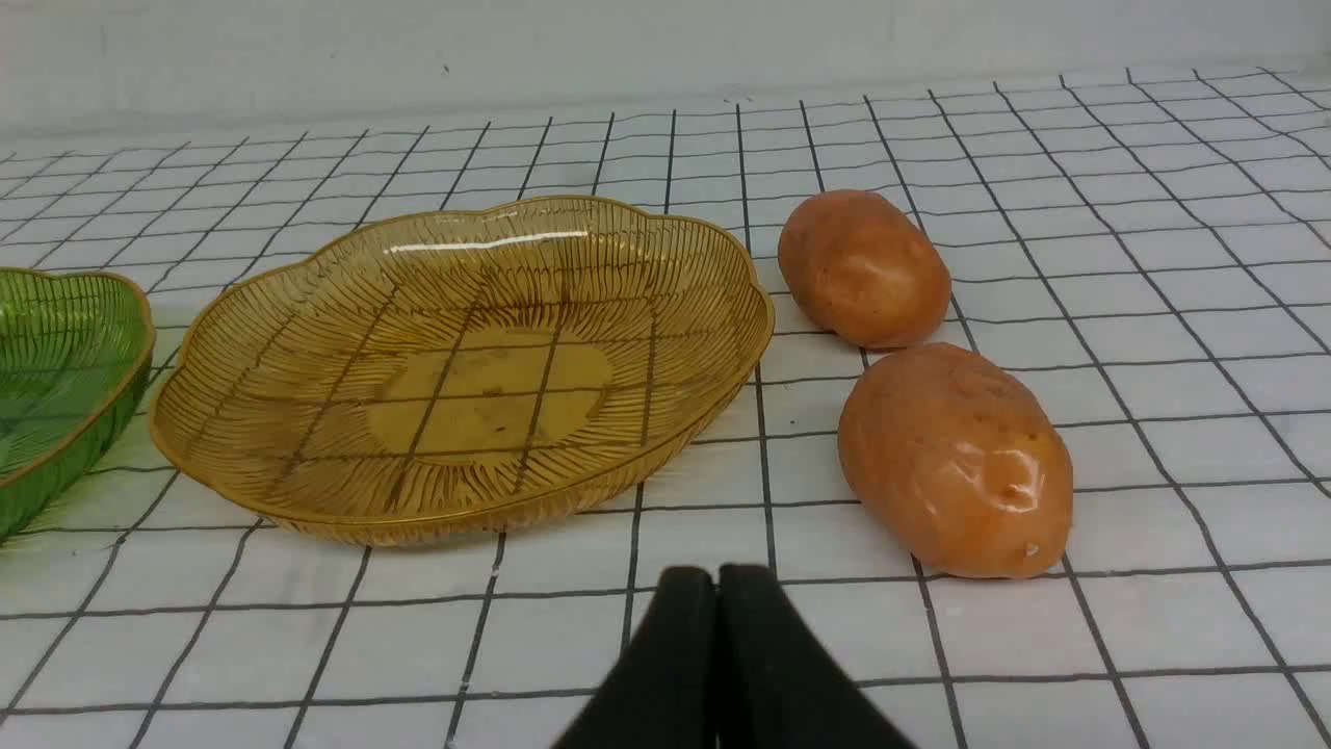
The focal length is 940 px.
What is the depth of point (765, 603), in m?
0.103
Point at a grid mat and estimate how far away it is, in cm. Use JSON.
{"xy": [1144, 313], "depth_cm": 43.7}
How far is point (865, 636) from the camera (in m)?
0.297
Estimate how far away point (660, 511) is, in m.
0.350
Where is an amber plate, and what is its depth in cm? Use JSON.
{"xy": [468, 515], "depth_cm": 31.0}
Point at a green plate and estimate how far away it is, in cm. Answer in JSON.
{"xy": [62, 365], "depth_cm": 45.4}
